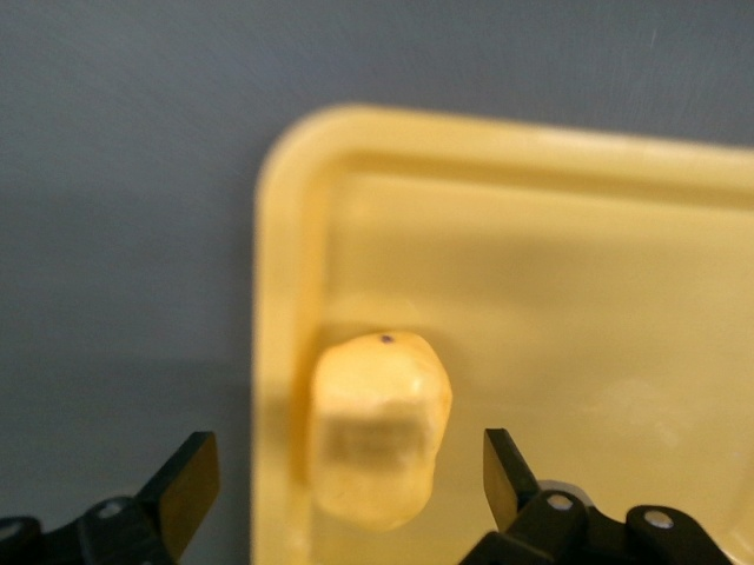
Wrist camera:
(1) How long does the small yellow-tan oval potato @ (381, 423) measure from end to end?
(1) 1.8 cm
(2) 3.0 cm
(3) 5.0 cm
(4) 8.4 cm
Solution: 4
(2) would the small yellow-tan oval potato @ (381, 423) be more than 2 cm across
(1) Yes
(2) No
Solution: 1
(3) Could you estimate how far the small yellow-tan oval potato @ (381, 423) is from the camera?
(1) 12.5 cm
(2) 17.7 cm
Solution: 2
